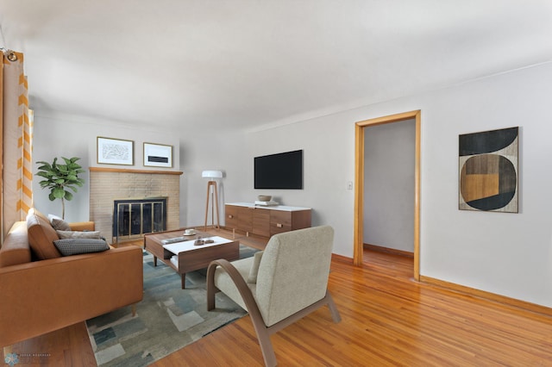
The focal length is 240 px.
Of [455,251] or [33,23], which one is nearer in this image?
[33,23]

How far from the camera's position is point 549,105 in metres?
2.21

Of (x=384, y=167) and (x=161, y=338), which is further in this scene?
(x=384, y=167)

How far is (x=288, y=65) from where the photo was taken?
2408mm

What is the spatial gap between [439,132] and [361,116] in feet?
3.29

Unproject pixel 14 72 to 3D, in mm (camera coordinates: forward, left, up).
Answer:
(2154, 2359, 999)

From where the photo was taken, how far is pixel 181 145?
5.48 metres

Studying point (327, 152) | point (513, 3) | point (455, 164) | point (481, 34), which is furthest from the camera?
point (327, 152)

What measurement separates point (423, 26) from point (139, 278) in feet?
9.73

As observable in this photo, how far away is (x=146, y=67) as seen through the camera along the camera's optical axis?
8.07 feet

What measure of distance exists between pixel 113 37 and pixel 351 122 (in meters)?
2.94

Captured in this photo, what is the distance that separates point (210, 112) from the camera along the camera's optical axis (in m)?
4.06

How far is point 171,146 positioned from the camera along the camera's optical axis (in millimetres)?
5297

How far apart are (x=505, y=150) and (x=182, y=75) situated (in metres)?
3.46

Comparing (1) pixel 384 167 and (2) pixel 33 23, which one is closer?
(2) pixel 33 23

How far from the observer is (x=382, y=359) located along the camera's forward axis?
1.57 m

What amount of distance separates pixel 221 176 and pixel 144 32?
12.3ft

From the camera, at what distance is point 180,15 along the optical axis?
1696 millimetres

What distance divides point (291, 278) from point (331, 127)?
278 centimetres

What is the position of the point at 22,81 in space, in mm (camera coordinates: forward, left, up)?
(2336, 2474, 999)

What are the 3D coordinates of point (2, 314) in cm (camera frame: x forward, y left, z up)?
(140, 160, -77)

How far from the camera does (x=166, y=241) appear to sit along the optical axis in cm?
296

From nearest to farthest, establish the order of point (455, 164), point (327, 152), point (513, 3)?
point (513, 3) → point (455, 164) → point (327, 152)
